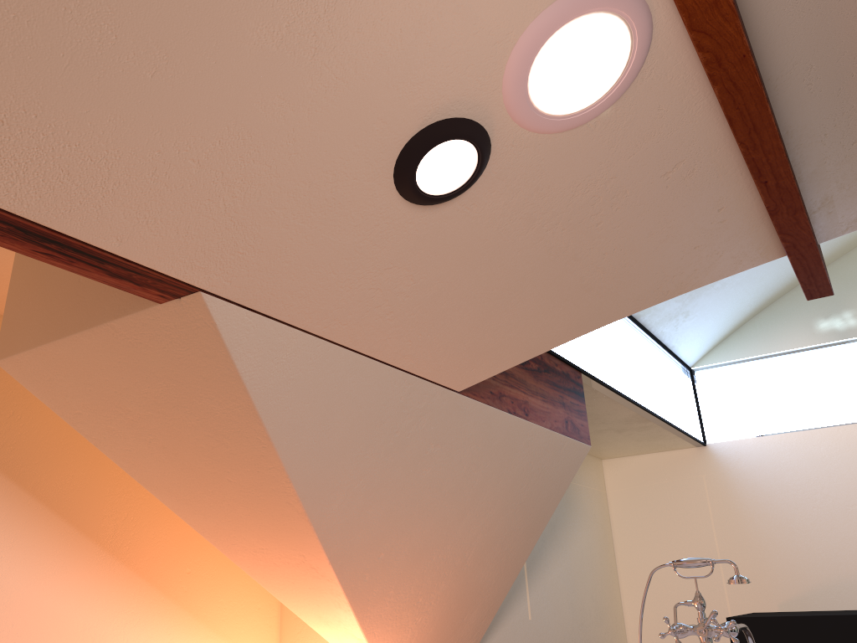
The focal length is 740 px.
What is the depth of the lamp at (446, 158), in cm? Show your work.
Edge pixels: (396, 160), (488, 160)
Physical size: about 20.4 cm
Apparent size = 488 - 396 = 92 px
Distance from the camera = focal length * physical size / apparent size = 740 * 20.4 / 92 = 164.1 cm
